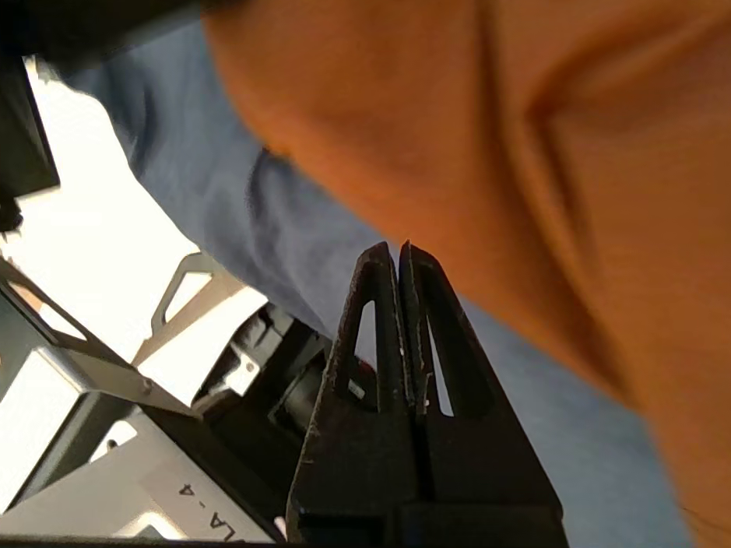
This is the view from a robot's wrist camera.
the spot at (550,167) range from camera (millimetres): 157
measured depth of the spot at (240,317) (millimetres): 709
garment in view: yes
